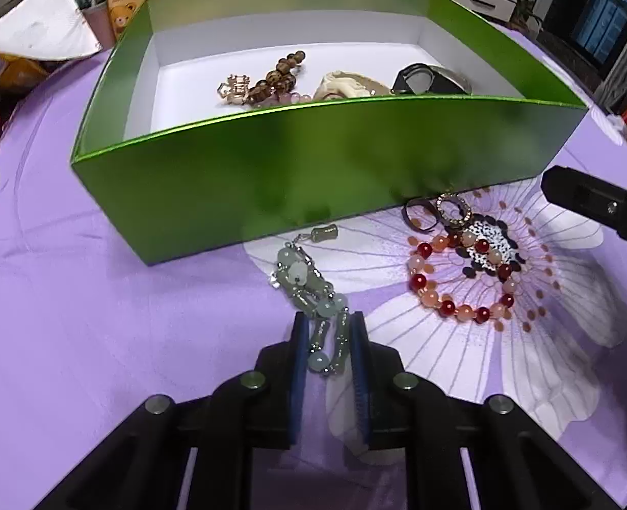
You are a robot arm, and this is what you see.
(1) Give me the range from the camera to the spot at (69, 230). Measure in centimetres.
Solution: 14.2 centimetres.
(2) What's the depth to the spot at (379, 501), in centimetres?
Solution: 9.7 centimetres.
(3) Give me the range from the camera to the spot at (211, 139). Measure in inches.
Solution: 3.5 inches.
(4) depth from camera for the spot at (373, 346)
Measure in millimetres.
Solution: 98 millimetres.
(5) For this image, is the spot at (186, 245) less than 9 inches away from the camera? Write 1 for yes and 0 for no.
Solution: 1
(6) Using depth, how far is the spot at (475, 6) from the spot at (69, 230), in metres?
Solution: 2.327 metres.
